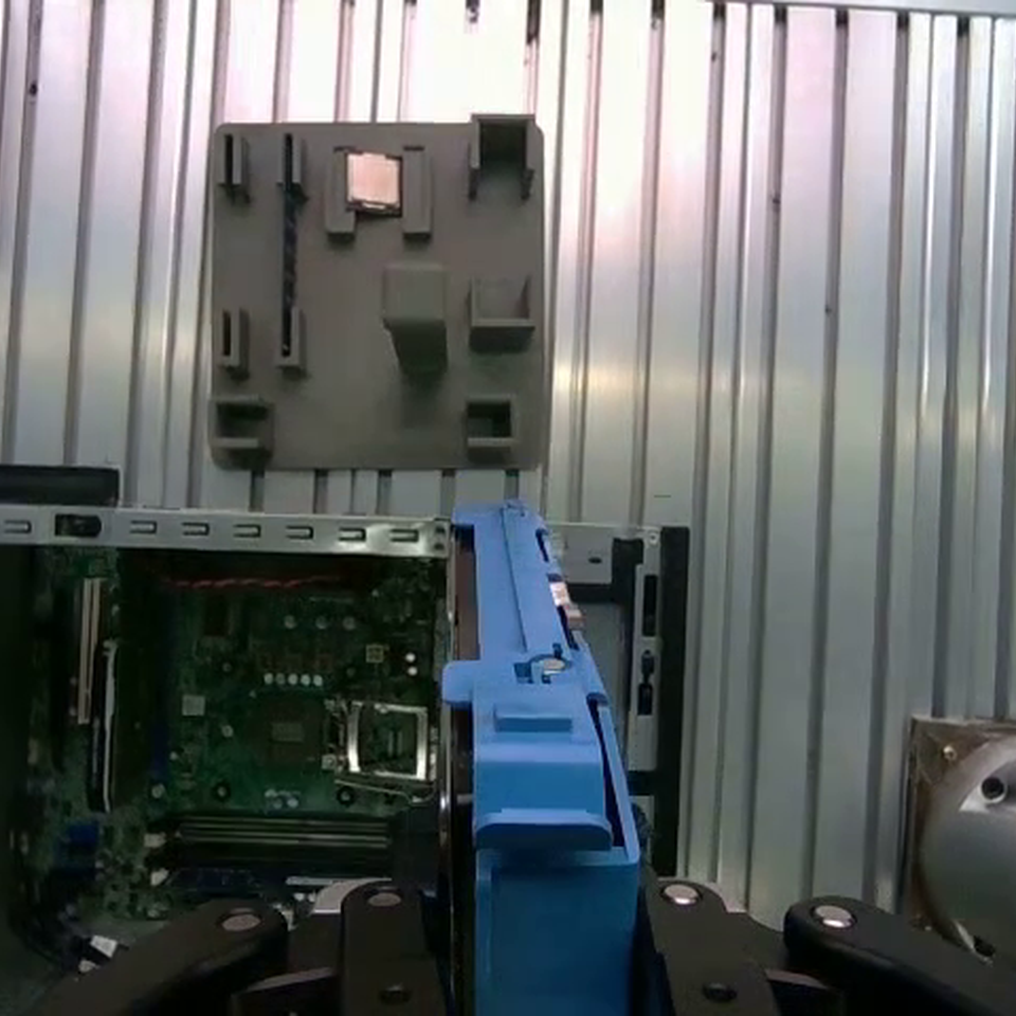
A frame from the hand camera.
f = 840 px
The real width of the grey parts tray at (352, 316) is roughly 0.206 m.
